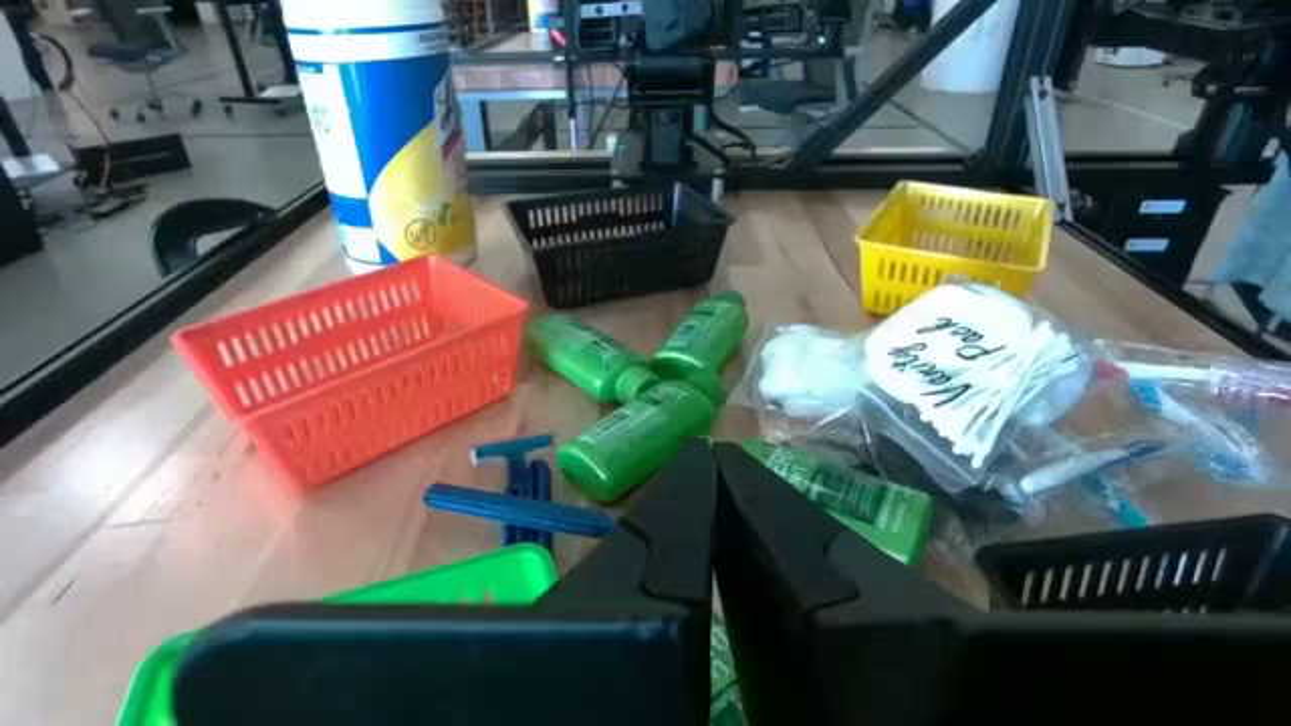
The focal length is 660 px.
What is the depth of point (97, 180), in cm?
365.4
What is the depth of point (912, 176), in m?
0.717
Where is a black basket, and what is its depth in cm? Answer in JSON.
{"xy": [620, 243], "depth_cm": 45.9}
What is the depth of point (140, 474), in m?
0.331
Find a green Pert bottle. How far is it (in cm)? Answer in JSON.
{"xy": [880, 507], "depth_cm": 26.2}
